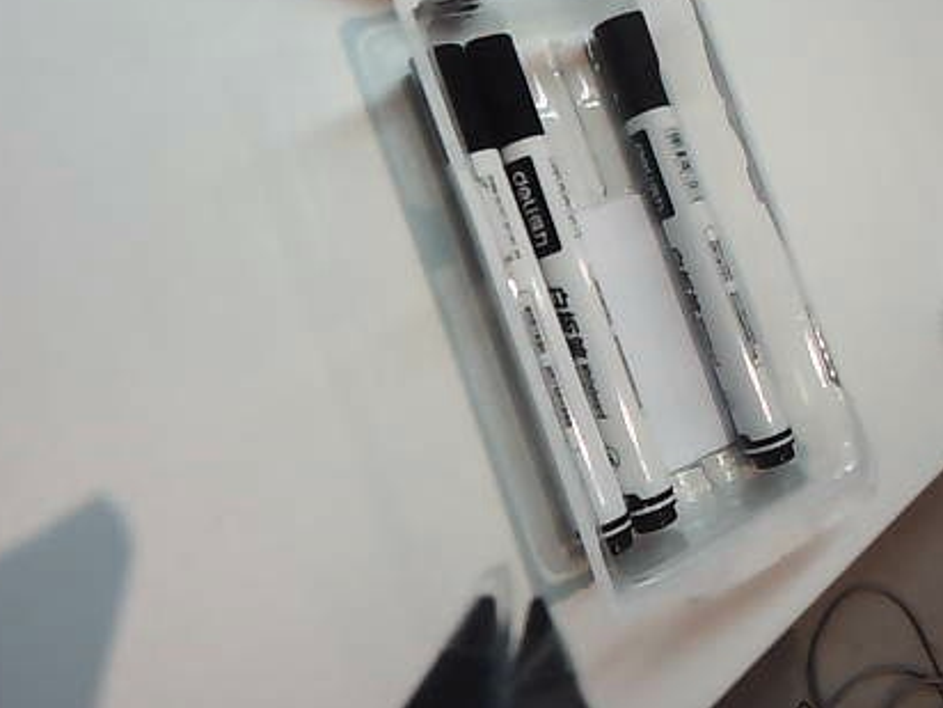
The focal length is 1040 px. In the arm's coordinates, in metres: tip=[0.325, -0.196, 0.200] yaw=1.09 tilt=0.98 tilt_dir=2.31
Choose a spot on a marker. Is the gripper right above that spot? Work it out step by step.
Marker: at (696, 250)
Spot straight below the gripper: (214, 639)
Offset right in the image: about 0.116 m
Offset up in the image: about 0.110 m
Image right, in the arm's axes = (cos(yaw), sin(yaw)) = (cos(1.09), sin(1.09)) = (0.462, 0.887)
Image up, in the arm's axes = (-sin(yaw), cos(yaw)) = (-0.887, 0.462)
Move = offset right * image right + offset up * image up = 0.116 * (0.462, 0.887) + 0.110 * (-0.887, 0.462) = (-0.044, 0.154) m
New position = tip + move = (0.325, -0.196) + (-0.044, 0.154) = (0.281, -0.042) m
Distance to move = sqrt((-0.044)^2 + 0.154^2) = 0.160 m
Lined up (within 0.02 m)? 0.160 >= 0.02, so no
